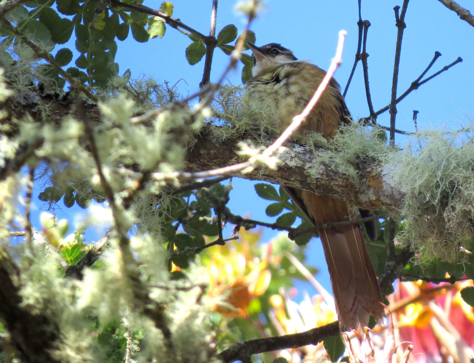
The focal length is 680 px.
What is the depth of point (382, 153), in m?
0.371
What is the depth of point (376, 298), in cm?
41.5
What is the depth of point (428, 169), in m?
0.339
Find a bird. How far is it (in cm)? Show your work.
Position in the image: (321, 210)
Endpoints: (276, 44), (366, 326)
Size in pixels = sqrt((366 - 276)^2 + (326 - 44)^2) = 296 px
Actual size: about 19.0 cm
Distance = focal length * actual size / size in pixels = 680 * 19.0 / 296 = 43.6 cm
